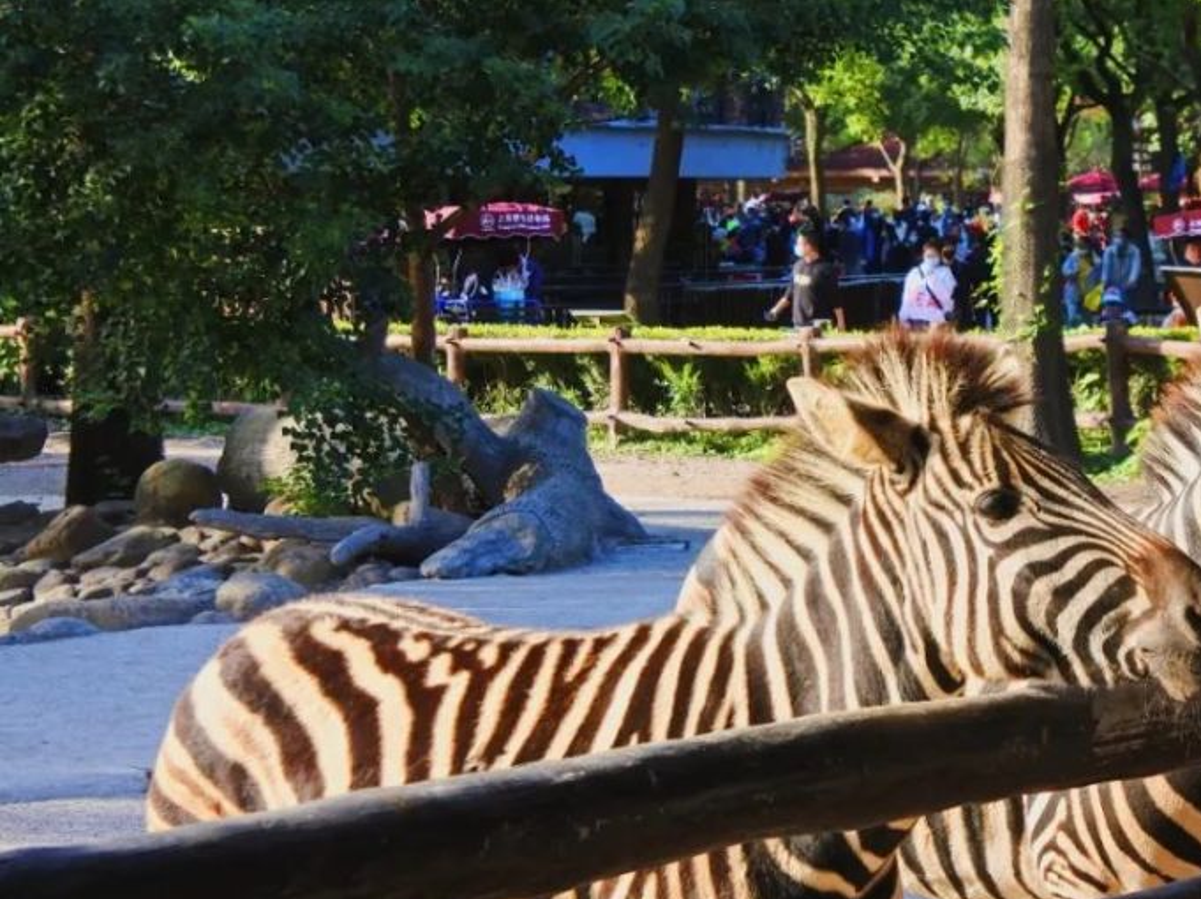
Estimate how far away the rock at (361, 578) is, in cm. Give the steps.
Edges: (338, 585), (391, 569)
Actual span ≈ 32.0 cm
Apparent span = √((391 − 338)² + (585 − 569)²) = 55 px
Focal length ≈ 2240 px
Distance = focal length × actual span / apparent span = 2240 × 32.0 / 55 = 1303.3 cm
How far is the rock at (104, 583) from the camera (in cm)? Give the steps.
Edges: (79, 585), (135, 578)
Actual span ≈ 34.0 cm
Apparent span = √((135 − 79)² + (585 − 578)²) = 56 px
Distance = focal length × actual span / apparent span = 2240 × 34.0 / 56 = 1360.0 cm
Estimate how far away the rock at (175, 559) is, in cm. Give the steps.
Edges: (144, 574), (199, 550)
Actual span ≈ 36.7 cm
Apparent span = √((199 − 144)² + (574 − 550)²) = 60 px
Distance = focal length × actual span / apparent span = 2240 × 36.7 / 60 = 1370.1 cm
